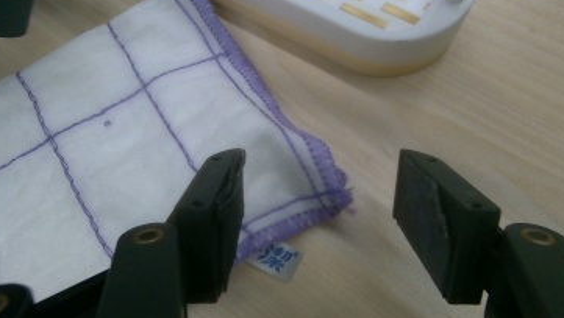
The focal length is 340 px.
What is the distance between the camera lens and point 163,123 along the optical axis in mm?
151

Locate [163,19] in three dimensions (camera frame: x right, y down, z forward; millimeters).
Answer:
(-58, -68, 165)

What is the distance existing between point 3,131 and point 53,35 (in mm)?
55

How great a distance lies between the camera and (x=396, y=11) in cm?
14.0

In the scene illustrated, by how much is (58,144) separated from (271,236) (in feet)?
0.348

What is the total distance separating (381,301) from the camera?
0.120 m

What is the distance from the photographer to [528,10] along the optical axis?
0.487 feet

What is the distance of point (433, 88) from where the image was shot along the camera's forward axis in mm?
142

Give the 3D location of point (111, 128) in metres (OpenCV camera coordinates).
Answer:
(-0.076, -0.014, 0.153)

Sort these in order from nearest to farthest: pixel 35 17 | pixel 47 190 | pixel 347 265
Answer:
pixel 347 265
pixel 47 190
pixel 35 17

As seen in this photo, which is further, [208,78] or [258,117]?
[208,78]

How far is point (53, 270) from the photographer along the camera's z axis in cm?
13.5

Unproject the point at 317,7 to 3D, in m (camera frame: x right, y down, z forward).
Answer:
(0.014, -0.060, 0.133)

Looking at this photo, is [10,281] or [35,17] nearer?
[10,281]

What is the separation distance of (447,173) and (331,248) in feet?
0.192

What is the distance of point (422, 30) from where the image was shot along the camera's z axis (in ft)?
0.399

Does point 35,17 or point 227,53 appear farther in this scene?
point 35,17

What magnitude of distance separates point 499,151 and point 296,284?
94mm

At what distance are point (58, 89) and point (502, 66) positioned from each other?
0.202 meters

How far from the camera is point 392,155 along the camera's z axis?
13.5cm

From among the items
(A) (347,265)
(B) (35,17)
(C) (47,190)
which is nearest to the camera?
(A) (347,265)

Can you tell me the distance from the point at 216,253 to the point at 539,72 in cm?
15.0

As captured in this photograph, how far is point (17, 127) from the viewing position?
158mm
